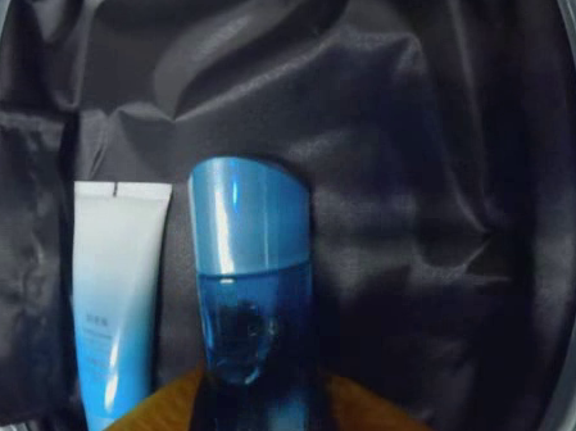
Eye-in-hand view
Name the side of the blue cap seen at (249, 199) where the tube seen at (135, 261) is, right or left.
Left
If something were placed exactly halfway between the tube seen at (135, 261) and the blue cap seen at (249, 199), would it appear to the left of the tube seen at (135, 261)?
No
